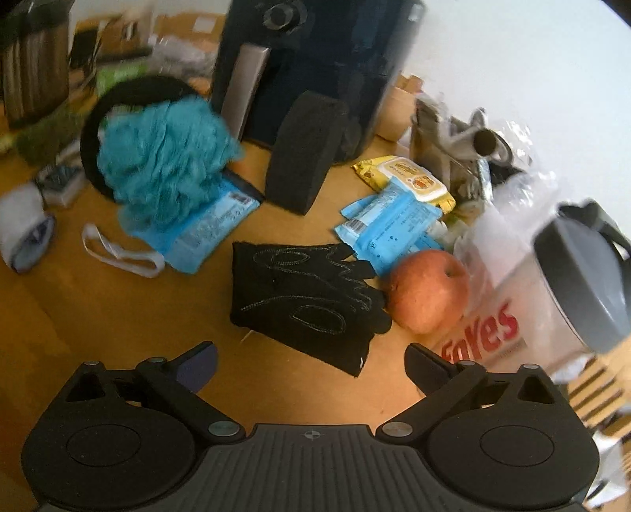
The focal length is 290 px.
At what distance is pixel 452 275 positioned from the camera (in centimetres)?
23.5

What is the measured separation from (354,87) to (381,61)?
0.051 meters

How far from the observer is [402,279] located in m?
0.248

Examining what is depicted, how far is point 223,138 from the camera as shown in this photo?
220 mm

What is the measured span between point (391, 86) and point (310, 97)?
0.193 m

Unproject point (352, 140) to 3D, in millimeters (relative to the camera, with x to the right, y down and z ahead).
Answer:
(56, -180, 372)

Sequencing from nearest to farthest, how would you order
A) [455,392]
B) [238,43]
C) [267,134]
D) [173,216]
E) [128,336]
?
[455,392], [128,336], [173,216], [238,43], [267,134]

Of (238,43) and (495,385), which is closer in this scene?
(495,385)

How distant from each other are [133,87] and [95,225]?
14.7 centimetres

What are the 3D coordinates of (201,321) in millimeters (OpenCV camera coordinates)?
(-83, 37, 212)

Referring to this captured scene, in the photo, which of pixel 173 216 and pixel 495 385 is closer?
pixel 495 385

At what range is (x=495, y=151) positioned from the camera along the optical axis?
25.0 cm

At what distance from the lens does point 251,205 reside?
291mm

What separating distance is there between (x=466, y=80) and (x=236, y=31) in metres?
0.497

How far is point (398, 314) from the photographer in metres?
0.252

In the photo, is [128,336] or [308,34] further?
[308,34]

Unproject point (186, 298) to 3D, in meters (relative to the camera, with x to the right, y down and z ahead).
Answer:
(-0.099, 0.020, 0.219)

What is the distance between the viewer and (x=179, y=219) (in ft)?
0.754

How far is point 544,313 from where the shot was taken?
12.2cm

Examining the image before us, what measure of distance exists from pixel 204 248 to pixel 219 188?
2.56 inches

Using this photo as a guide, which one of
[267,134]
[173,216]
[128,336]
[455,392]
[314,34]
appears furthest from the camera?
[267,134]

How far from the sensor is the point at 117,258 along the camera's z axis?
0.213 m

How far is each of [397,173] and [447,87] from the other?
14.09 inches
